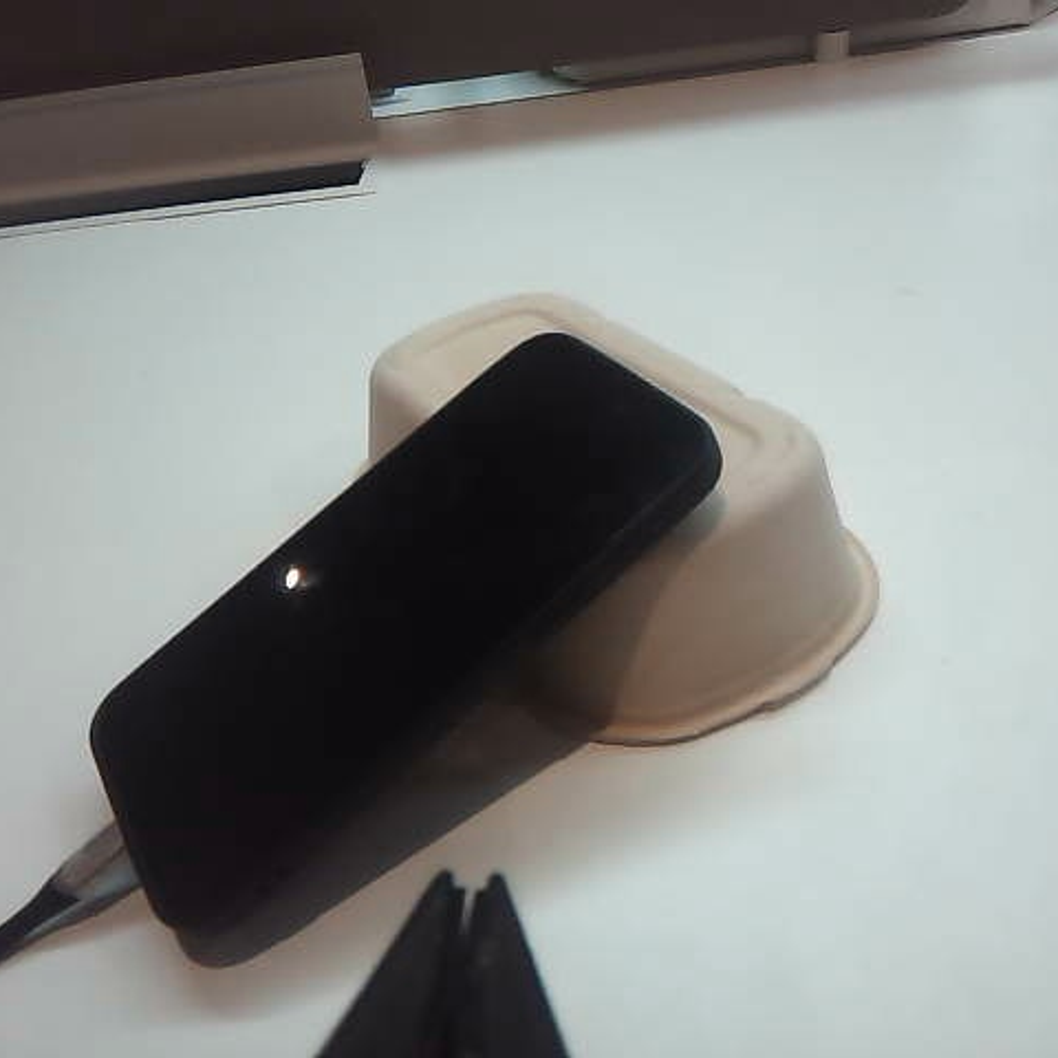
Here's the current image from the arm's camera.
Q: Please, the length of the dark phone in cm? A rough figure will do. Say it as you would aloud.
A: seventeen centimetres
